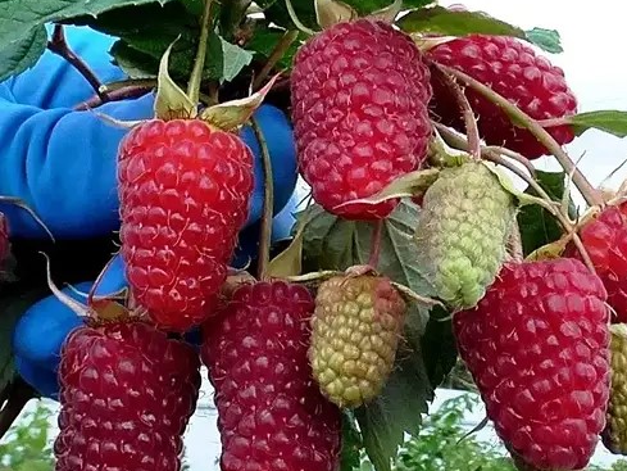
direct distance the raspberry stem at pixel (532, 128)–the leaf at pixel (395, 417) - 6.1 centimeters.
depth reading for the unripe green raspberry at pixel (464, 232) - 28.9 centimeters.
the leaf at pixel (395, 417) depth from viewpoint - 35.5 centimeters.
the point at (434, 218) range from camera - 29.3 centimeters.
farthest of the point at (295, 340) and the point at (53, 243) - The point at (53, 243).
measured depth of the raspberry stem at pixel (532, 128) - 33.9 centimeters.
